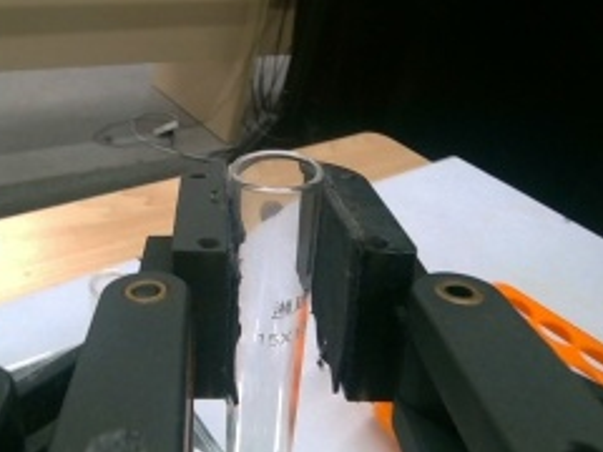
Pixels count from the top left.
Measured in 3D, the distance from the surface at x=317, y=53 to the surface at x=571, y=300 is 1.09 meters.
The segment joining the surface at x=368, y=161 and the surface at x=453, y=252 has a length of 0.17 meters.
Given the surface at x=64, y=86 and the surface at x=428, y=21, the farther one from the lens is the surface at x=64, y=86.
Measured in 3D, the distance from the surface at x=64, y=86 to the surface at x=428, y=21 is 1.47 meters.
